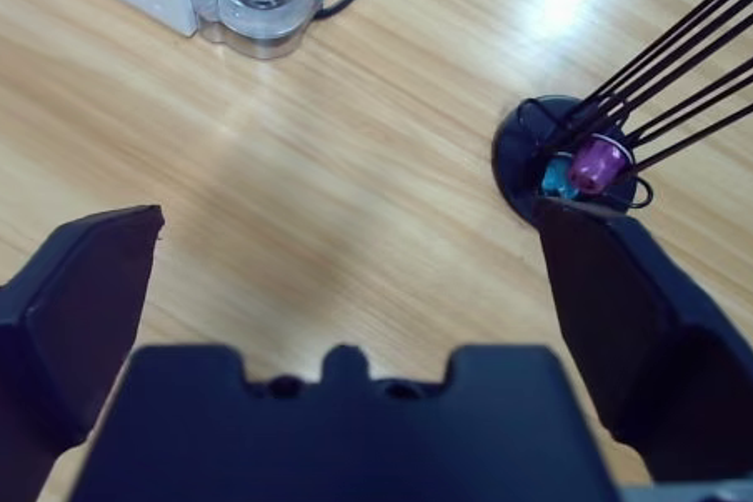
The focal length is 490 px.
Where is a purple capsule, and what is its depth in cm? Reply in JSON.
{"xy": [600, 160], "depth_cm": 28.8}
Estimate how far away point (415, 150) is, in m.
0.36
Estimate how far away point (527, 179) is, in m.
0.35
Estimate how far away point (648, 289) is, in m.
0.08
